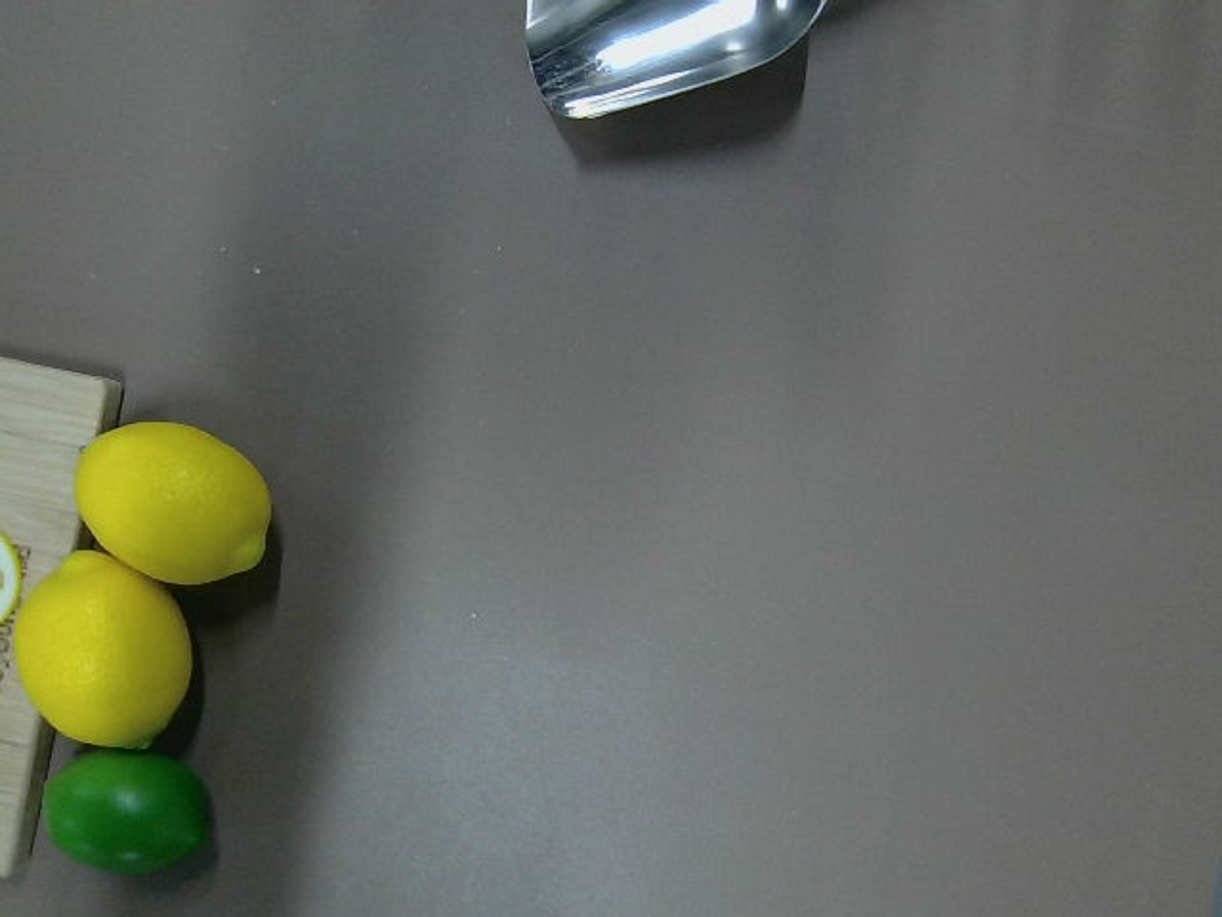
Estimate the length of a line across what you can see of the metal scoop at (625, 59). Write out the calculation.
Actual size: about 11.6 cm
Edges: (529, 59), (772, 59)
Size in pixels = 772 - 529 = 243 px
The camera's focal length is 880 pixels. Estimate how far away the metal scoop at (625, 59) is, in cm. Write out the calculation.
Depth = focal length * actual size / size in pixels = 880 * 11.6 / 243 = 42.0 cm
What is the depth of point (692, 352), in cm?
43.9
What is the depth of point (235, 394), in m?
0.432
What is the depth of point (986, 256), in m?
0.444
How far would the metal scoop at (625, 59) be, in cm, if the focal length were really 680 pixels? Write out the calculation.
Depth = focal length * actual size / size in pixels = 680 * 11.6 / 243 = 32.5 cm
